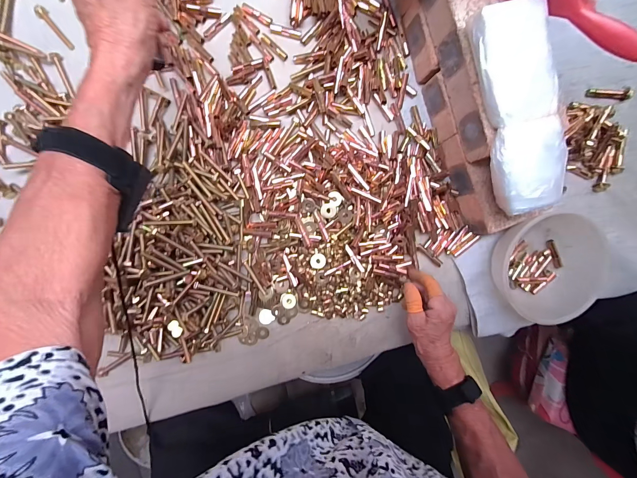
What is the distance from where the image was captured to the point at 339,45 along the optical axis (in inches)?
17.08

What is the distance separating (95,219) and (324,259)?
0.963 feet

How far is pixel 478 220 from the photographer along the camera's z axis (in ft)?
1.397

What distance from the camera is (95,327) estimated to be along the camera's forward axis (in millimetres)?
210

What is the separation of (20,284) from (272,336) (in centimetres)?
33.7

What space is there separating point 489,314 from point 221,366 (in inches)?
17.35

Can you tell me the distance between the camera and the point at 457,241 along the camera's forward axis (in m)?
0.460

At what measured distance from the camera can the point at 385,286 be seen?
1.532ft

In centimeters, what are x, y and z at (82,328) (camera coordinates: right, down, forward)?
(-15.8, 6.0, 19.6)

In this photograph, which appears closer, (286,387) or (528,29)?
(528,29)

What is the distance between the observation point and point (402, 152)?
17.89 inches

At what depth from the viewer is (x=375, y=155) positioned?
44.5cm

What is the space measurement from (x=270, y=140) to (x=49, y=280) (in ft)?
1.089

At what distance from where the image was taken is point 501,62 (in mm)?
327

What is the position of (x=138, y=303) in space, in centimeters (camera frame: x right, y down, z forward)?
(-25.7, 9.1, 41.5)

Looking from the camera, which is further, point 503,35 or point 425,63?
point 425,63

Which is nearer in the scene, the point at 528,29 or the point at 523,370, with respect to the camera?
the point at 528,29

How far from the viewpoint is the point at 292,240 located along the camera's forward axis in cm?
44.8

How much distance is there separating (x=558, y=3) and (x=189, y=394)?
0.733m

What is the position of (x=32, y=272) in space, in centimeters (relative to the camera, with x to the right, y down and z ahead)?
(-18.0, 2.1, 18.3)

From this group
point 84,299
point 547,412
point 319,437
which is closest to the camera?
point 84,299

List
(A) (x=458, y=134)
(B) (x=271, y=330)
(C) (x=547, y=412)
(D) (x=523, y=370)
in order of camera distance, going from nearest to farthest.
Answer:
1. (A) (x=458, y=134)
2. (B) (x=271, y=330)
3. (C) (x=547, y=412)
4. (D) (x=523, y=370)

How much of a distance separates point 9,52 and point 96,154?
1.303 ft
